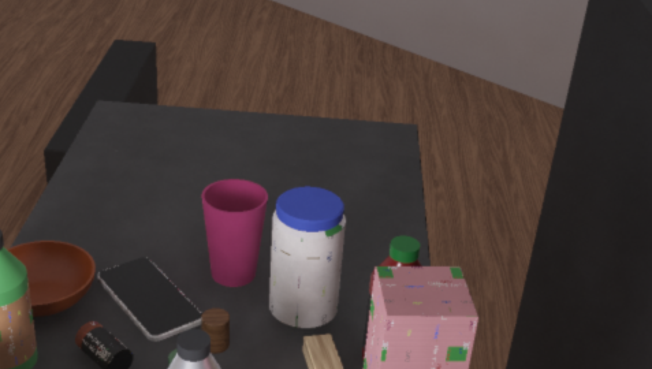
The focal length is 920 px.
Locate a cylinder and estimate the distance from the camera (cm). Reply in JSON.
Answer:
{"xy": [216, 328], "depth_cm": 97.9}

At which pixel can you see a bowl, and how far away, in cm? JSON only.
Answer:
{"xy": [55, 274], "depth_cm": 108.8}

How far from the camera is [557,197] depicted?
1.501 meters

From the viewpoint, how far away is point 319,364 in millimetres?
962

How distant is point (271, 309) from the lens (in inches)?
41.53

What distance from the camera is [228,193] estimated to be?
110.6 centimetres

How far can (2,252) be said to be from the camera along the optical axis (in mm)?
893

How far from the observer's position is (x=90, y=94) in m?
2.681

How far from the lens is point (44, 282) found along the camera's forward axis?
42.48 inches

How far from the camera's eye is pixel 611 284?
118.4cm
